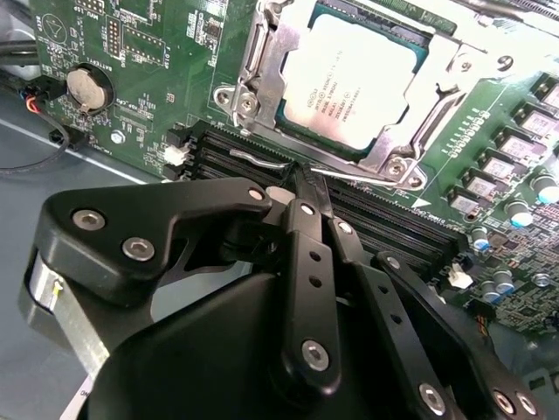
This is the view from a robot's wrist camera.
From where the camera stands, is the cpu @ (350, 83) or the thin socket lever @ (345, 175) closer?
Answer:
The cpu.
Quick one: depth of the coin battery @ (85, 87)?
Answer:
0.166 m.
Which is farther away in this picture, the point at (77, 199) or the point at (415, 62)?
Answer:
The point at (415, 62).
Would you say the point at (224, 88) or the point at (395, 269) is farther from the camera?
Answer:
The point at (224, 88).
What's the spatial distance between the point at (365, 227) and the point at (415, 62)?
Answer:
0.084 m.
